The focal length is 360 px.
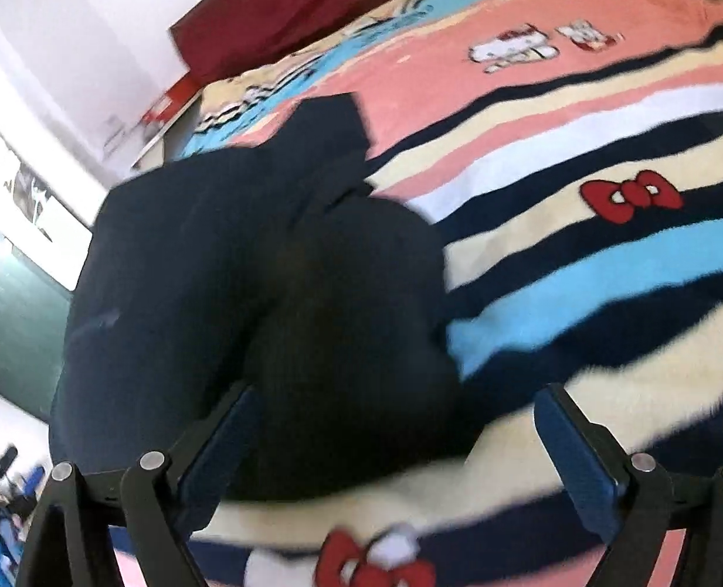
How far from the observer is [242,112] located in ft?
3.595

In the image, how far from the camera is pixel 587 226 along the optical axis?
0.205 metres

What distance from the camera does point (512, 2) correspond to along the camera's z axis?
0.570 meters

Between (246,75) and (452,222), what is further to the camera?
(246,75)

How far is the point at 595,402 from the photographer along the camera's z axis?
0.127 m

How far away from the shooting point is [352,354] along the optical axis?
0.162 meters

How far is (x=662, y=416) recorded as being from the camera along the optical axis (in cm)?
10.6

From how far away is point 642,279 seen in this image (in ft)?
0.507

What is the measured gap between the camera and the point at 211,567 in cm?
19.0

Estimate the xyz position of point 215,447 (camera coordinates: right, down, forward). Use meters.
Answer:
(-0.037, 0.039, 0.080)

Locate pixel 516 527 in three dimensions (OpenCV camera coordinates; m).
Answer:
(0.064, 0.103, 0.122)

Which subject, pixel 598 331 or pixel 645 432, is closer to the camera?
pixel 645 432

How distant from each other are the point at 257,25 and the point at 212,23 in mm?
220

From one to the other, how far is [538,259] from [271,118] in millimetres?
831

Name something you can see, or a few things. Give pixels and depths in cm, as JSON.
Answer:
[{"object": "blanket", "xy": [653, 249], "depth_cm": 16.3}]

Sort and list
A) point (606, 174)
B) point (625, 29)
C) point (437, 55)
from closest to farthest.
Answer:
point (606, 174), point (625, 29), point (437, 55)

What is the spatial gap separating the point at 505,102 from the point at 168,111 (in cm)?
150.9

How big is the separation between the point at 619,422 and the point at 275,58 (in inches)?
63.83
